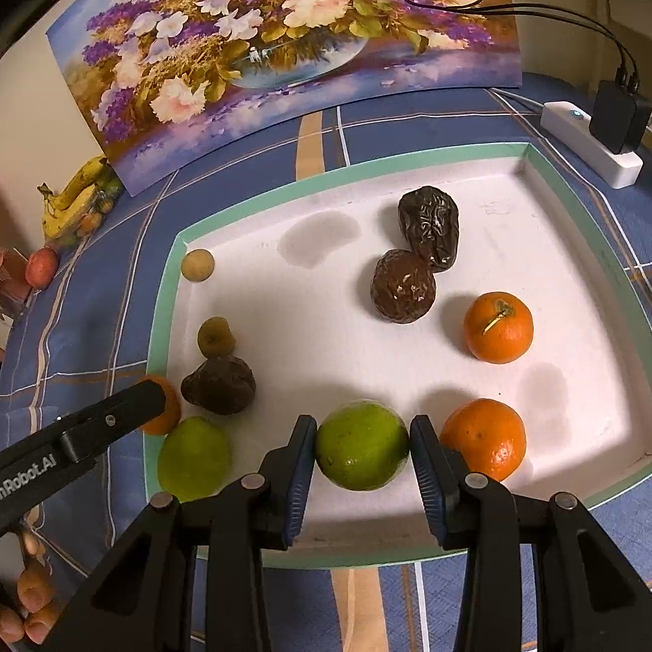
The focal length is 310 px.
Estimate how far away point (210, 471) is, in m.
0.14
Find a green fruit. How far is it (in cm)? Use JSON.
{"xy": [362, 440], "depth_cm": 10.4}
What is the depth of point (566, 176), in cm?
18.8
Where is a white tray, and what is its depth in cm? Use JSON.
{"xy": [588, 390], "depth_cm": 13.3}
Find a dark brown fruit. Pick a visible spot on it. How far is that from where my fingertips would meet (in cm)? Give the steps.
Where the fingertips would meet: at (363, 429), depth ≈ 12.9 cm
Dark brown fruit: at (401, 288), depth ≈ 14.6 cm
Ahead = object depth − fingertip depth = 14.6 − 12.9 = 1.7 cm
Right of the fingertips ≈ 1.9 cm
Down from the fingertips ≈ -6.3 cm
Total distance = √(ahead² + right² + down²) = √(1.7² + 1.9² + (-6.3)²) = 6.8 cm
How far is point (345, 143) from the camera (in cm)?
24.1
